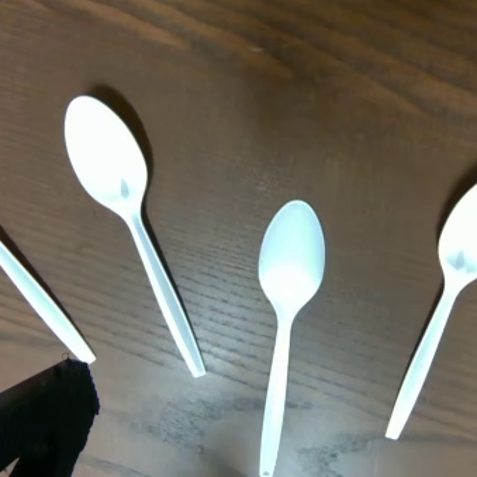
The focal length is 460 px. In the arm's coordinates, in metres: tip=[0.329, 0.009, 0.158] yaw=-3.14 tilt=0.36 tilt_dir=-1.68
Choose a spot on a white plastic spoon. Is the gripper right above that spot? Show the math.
White plastic spoon: at (293, 249)
Where the gripper would land: (287, 256)
Gap right in the image ≈ 0.003 m
Gap up in the image ≈ 0.003 m
Image right, in the arm's axes = (cos(yaw), sin(yaw)) = (cos(-3.14), sin(-3.14)) = (-1.000, -0.002)
Image up, in the arm's axes = (-sin(yaw), cos(yaw)) = (0.002, -1.000)
Move = gap right × image right + gap up × image up = 0.003 × (-1.000, -0.002) + 0.003 × (0.002, -1.000) = (-0.003, -0.003) m
Target = tip + move = (0.329, 0.009) + (-0.003, -0.003) = (0.326, 0.006) m
Distance to move = √((-0.003)² + (-0.003)²) = 0.004 m
Lined up (within 0.02 m)? 0.004 < 0.02, so yes
